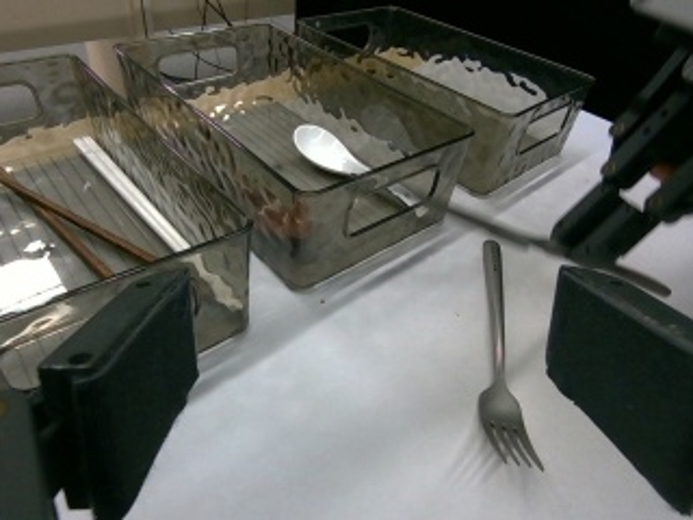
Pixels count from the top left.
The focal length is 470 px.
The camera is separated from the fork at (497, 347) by 0.279 m.
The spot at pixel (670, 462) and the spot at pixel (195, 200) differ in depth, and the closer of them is the spot at pixel (670, 462).
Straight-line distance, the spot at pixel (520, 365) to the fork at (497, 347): 0.017 m.
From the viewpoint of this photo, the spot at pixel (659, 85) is 0.233 m away.
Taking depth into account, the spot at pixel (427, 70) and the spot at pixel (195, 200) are 0.393 m apart.
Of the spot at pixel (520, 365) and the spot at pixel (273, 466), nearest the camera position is the spot at pixel (273, 466).
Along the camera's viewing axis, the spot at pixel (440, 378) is 0.264 m out.
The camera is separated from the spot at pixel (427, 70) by 0.560 m.
